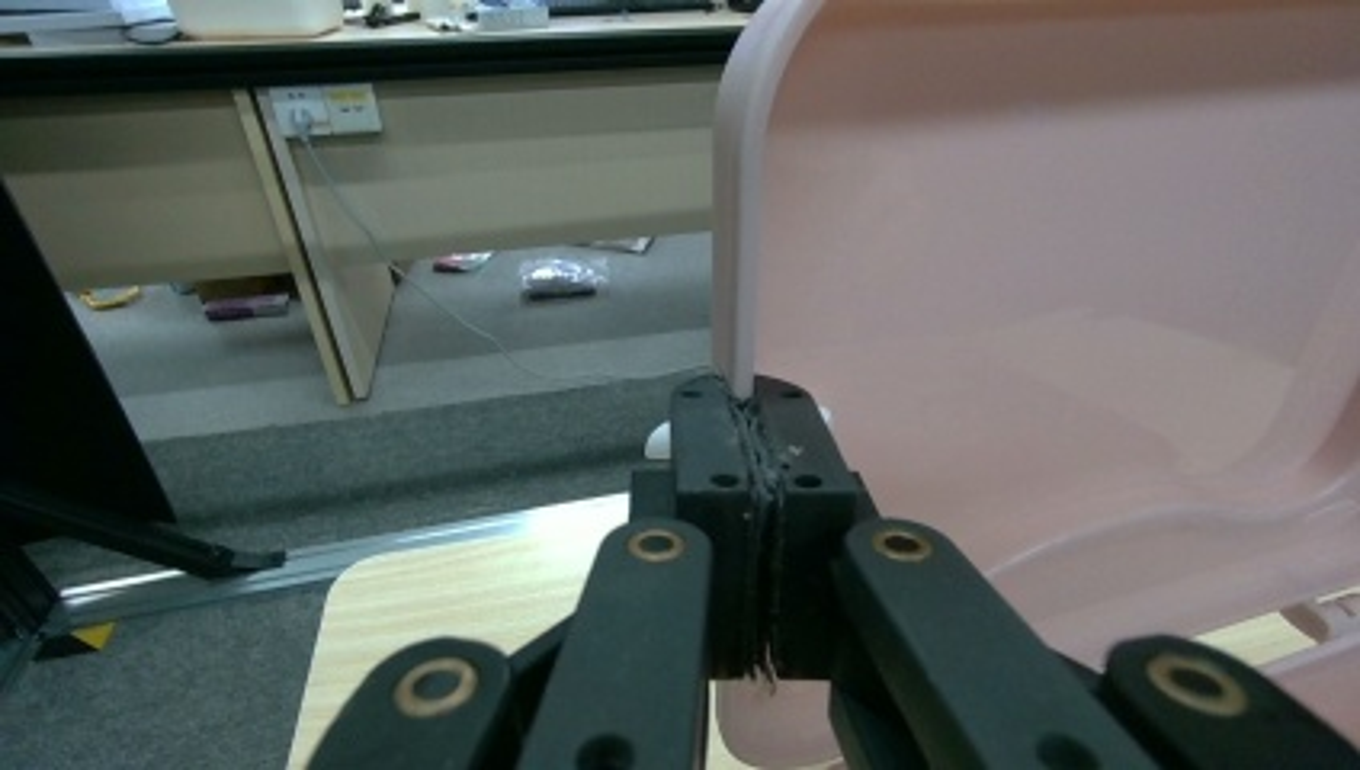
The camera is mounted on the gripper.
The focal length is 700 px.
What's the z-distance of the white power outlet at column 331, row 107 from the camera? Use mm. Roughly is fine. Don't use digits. one thousand two hundred ten millimetres
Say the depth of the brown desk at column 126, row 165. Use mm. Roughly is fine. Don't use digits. one thousand two hundred four millimetres
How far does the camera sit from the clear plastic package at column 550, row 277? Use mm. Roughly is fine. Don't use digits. two thousand forty-three millimetres
